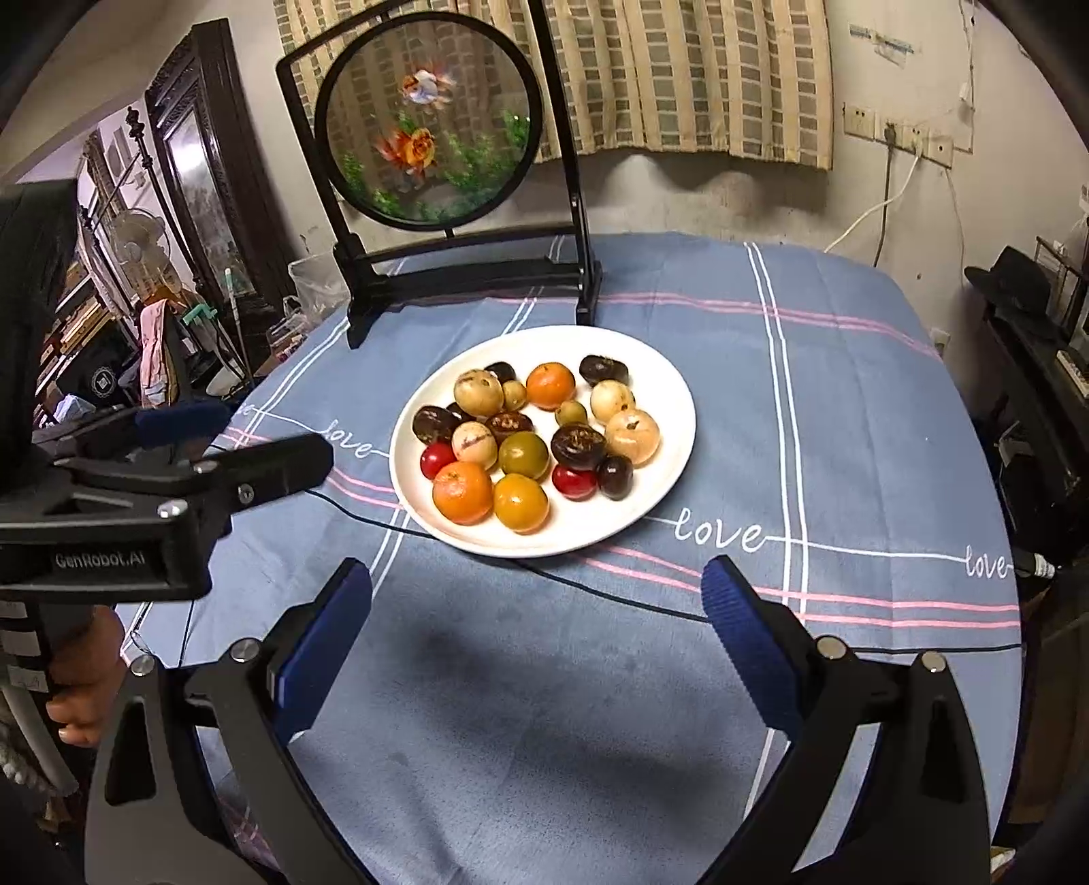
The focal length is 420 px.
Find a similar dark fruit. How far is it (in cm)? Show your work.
Position in the image: (576, 444)
Opposite edges: (550, 446), (605, 446)
Span in pixels = 605 - 550 = 55 px
Real span ~ 3.9 cm
Depth = focal length * real span / span in pixels = 420 * 3.9 / 55 = 29.8 cm
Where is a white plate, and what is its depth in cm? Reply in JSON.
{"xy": [576, 523], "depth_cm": 29.7}
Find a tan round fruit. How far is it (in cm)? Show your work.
Position in the image: (474, 444)
Opposite edges: (453, 436), (497, 451)
Span in pixels = sqrt((497 - 453)**2 + (451 - 436)**2) = 46 px
Real span ~ 3.7 cm
Depth = focal length * real span / span in pixels = 420 * 3.7 / 46 = 33.8 cm
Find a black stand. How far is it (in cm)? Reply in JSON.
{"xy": [376, 293], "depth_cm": 57.7}
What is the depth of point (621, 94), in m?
0.712
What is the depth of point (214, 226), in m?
1.121
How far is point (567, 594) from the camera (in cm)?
26.9
